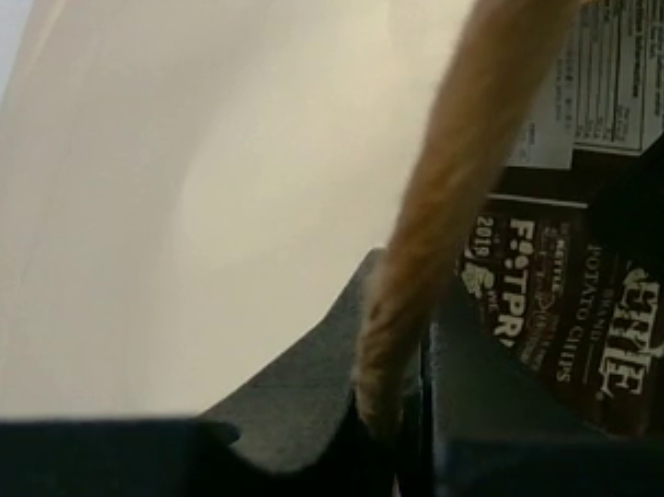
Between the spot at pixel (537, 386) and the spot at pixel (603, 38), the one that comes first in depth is the spot at pixel (537, 386).
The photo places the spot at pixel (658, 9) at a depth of 26.0 cm.
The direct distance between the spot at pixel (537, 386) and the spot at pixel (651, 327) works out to 19.2 cm.
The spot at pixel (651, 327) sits 26.8 cm from the camera.
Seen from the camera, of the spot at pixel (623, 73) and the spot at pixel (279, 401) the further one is the spot at pixel (623, 73).
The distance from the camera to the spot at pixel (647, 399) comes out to 27.1 cm.
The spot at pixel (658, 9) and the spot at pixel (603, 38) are 2.0 cm apart.
